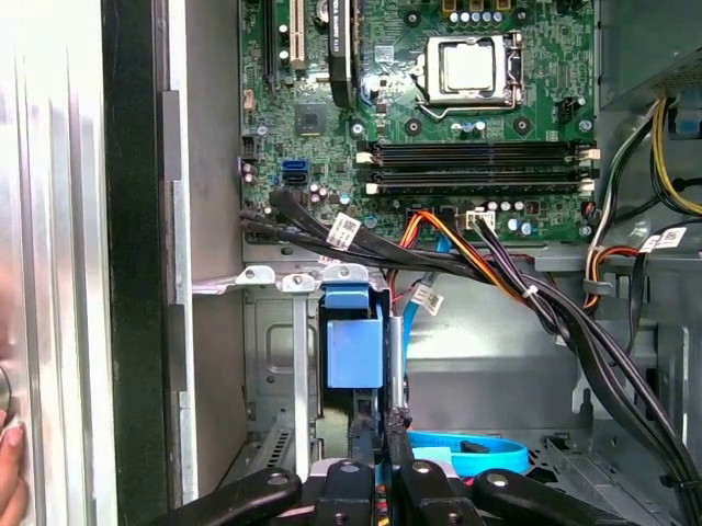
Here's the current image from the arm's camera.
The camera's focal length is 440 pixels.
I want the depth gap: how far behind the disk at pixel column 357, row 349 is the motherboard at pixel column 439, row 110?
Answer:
13.4 cm
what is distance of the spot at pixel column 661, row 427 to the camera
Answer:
19.9 cm
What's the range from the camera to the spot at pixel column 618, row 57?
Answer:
28.4 cm
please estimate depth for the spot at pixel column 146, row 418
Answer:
15.1 cm
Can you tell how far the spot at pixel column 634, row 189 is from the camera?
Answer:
30.6 cm
